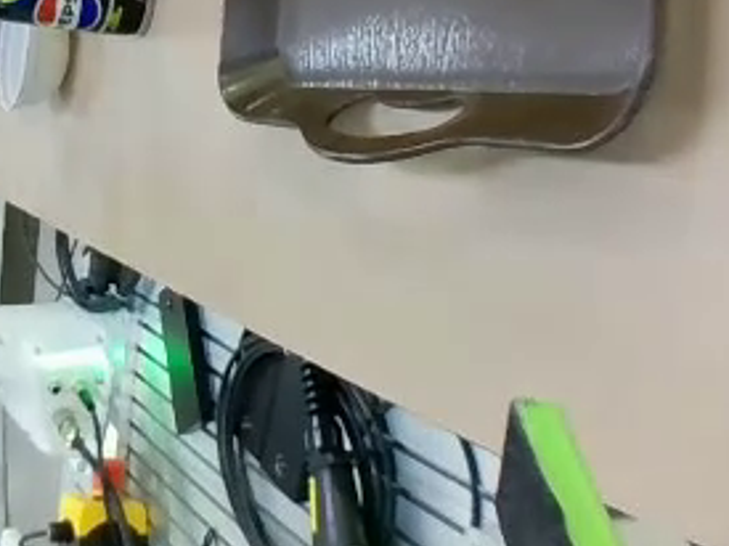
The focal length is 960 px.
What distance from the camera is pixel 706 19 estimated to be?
0.278 m

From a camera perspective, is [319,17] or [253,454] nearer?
[319,17]

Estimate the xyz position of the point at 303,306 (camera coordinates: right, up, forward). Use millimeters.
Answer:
(-30, -17, 481)

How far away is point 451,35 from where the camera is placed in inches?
14.84

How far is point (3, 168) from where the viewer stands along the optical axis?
1.029 m

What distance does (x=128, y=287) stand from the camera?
1.060 metres

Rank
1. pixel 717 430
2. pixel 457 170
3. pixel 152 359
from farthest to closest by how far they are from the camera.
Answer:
pixel 152 359, pixel 457 170, pixel 717 430

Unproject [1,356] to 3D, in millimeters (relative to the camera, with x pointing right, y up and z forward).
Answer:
(-408, -102, 1039)

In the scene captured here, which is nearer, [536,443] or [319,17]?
[536,443]

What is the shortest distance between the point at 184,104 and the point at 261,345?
0.808 feet

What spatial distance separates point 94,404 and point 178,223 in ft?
1.764

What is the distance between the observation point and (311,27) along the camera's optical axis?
46.4cm

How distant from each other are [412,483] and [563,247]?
35.0 cm

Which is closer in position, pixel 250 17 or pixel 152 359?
pixel 250 17

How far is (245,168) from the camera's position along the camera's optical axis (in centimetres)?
53.2

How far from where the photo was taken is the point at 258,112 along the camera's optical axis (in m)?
0.463

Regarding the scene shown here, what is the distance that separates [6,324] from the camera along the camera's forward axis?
1051 mm

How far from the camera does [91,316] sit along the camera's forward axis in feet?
3.615

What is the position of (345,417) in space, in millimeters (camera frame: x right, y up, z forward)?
(-12, -103, 682)

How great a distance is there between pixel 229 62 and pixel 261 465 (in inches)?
16.02

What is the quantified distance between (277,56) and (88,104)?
0.343 meters

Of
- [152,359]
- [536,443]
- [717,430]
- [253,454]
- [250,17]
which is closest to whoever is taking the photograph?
[536,443]
